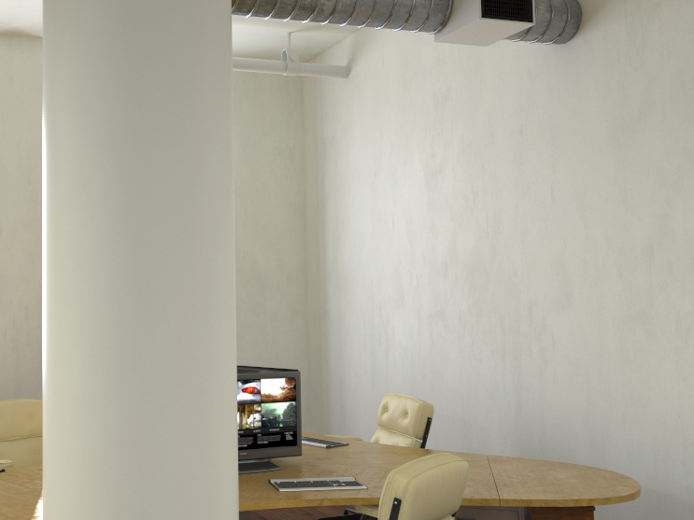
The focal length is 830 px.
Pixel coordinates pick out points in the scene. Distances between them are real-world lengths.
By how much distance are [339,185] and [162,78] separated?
6927mm

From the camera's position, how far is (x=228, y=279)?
83.5 inches

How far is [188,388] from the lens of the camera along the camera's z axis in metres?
1.97

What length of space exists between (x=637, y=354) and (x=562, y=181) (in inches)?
50.0

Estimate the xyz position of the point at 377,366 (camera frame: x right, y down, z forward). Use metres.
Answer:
(0.27, 1.02, 8.21)

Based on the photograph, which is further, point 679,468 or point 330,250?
point 330,250

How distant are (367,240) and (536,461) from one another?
3.41 meters

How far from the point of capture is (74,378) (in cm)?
193

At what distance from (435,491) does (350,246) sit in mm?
5067

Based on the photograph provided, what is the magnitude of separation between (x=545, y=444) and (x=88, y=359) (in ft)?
16.1

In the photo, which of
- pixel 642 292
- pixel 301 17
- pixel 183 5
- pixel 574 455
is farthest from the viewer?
pixel 574 455

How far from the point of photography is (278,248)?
30.8ft

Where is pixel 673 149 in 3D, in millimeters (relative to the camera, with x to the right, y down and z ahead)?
(1845, -644, 5416)

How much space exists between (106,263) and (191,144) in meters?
0.36

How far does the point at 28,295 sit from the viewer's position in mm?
7776

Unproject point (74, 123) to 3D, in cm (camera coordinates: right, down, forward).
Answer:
(-67, -34, 196)

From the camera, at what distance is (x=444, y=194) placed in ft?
24.0

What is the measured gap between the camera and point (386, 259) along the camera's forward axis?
319 inches

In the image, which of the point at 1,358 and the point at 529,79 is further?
the point at 1,358

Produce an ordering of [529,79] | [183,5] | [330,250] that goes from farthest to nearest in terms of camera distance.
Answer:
[330,250], [529,79], [183,5]

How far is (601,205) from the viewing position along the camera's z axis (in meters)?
5.88

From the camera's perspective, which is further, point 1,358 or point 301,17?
point 1,358

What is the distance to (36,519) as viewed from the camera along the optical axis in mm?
3527
